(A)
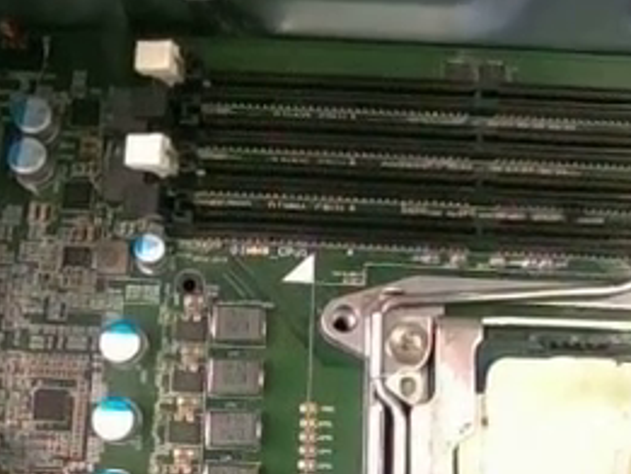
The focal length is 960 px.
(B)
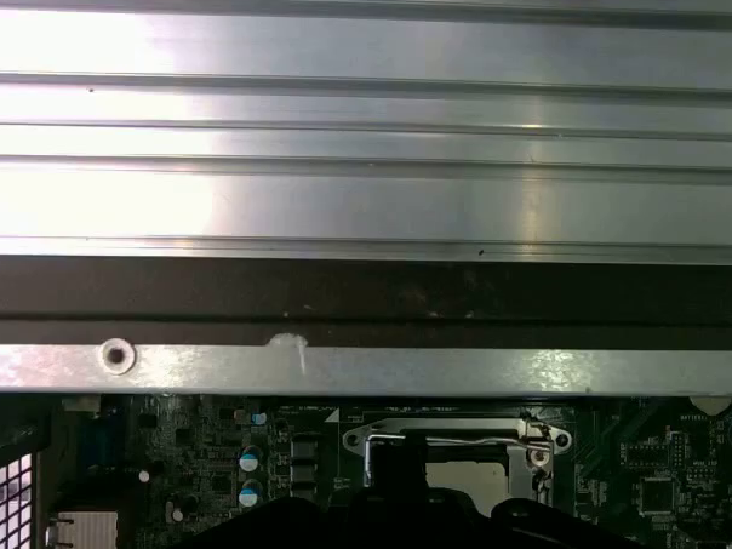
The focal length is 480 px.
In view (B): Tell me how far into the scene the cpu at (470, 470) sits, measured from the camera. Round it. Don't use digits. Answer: twenty-one centimetres
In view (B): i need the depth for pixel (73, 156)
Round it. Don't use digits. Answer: twenty-three centimetres
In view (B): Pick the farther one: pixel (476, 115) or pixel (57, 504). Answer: pixel (476, 115)
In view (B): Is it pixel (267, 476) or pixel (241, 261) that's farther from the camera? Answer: pixel (267, 476)
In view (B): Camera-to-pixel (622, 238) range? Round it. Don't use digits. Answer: twenty-four centimetres
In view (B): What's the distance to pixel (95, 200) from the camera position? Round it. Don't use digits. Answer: twenty-three centimetres
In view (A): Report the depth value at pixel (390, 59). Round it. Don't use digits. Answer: twenty-one centimetres
